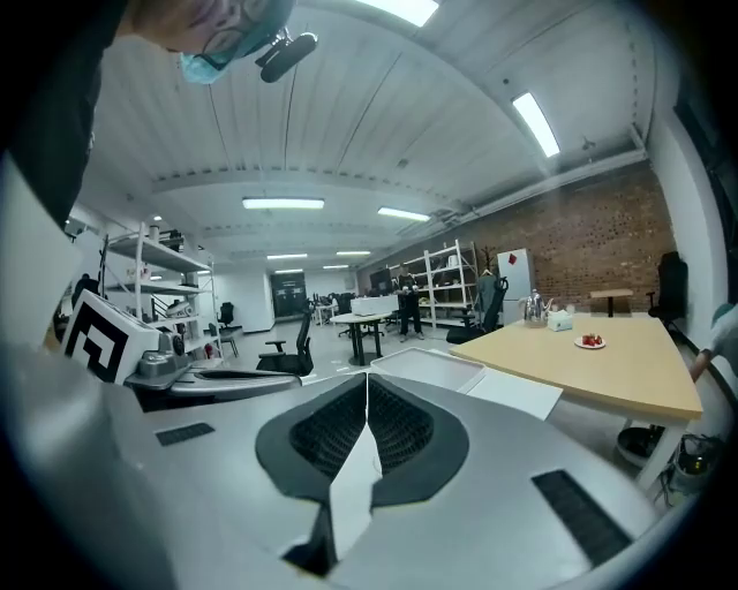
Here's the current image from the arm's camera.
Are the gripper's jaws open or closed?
They look closed
Work out how far the tray near (427, 367) is from the camera's viewpoint. Tell me briefly.
0.63 m, roughly.
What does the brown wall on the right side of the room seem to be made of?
Brick
Farther one, point (379, 261) or point (277, 149)? Tell me briefly.
Probably point (379, 261).
How far apart, point to point, are point (369, 316) and the tray near (427, 367)? Tell me briefly.
1.89 m or so.
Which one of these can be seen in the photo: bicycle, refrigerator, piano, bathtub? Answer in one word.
Refrigerator
Tell me the distance between point (278, 288) and point (277, 149). Tell me briefly.
Close to 5.10 m.
